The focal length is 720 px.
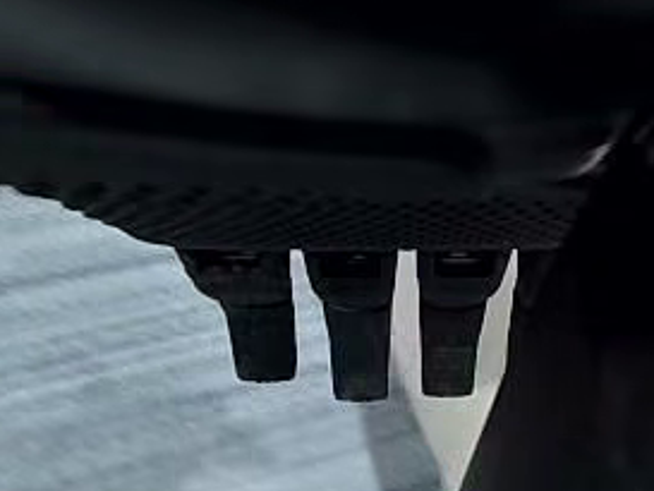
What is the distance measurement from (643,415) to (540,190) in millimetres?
25

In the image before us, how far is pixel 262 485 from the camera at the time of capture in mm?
635

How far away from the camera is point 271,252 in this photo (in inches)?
4.10

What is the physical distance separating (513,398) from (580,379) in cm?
1.1

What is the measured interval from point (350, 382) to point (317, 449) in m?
0.521

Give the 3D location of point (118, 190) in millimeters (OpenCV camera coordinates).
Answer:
(-20, -5, 76)

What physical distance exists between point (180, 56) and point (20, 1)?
0.012 metres

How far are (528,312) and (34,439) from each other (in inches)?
25.48

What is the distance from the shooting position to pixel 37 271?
2.331ft

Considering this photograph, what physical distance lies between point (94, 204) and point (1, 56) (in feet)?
0.065

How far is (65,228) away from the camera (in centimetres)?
72.8

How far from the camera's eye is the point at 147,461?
642 mm

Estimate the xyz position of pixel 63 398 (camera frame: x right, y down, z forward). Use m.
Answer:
(-0.225, 0.136, 0.663)

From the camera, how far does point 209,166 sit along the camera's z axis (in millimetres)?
70

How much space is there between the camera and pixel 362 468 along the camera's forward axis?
0.643 m

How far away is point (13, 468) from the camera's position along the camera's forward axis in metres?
0.636

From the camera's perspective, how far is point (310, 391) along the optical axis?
26.37 inches

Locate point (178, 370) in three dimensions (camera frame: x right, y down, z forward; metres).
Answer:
(-0.132, 0.114, 0.675)
